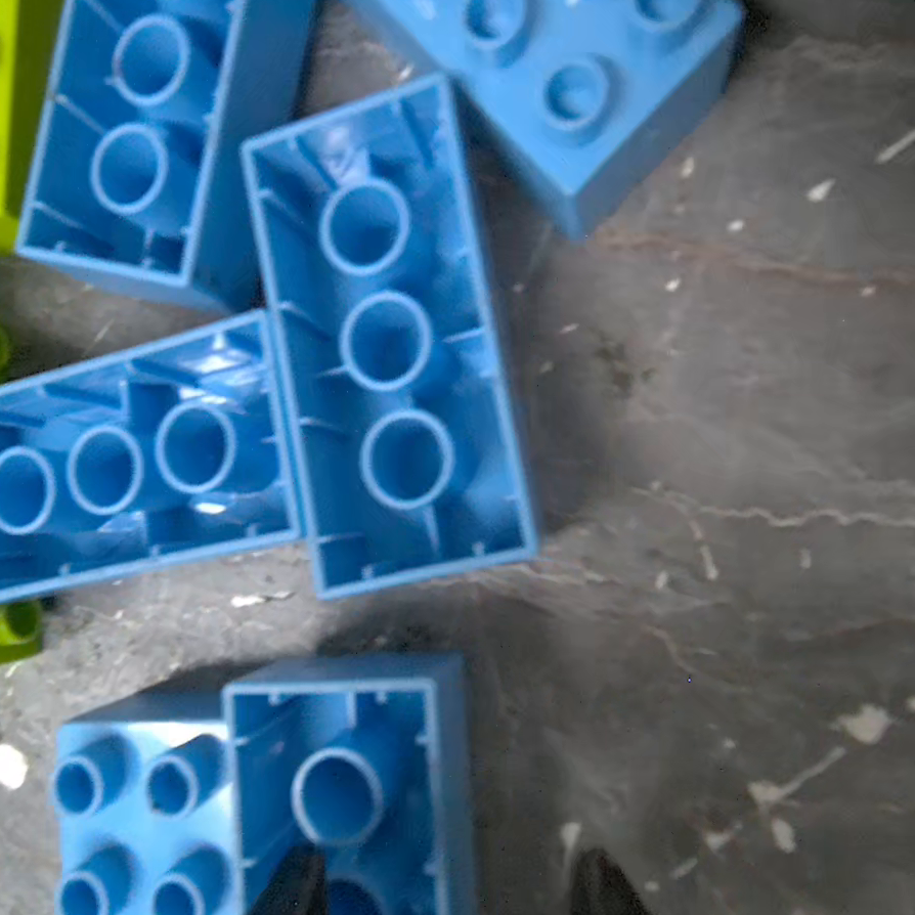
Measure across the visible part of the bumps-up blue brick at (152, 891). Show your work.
Physical span ≈ 2.9 cm
Edge pixels: (56, 896), (240, 888)
Apparent span = sqrt((240 - 56)^2 + (896 - 888)^2) = 184 px
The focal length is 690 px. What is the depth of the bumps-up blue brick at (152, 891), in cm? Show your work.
Distance = focal length * physical span / apparent span = 690 * 2.9 / 184 = 10.9 cm
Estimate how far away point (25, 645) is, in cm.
13.0
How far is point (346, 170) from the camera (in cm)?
10.6
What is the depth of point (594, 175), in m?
0.10
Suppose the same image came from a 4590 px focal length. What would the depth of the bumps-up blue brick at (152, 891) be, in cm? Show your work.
Distance = focal length * physical span / apparent span = 4590 * 2.9 / 184 = 72.3 cm
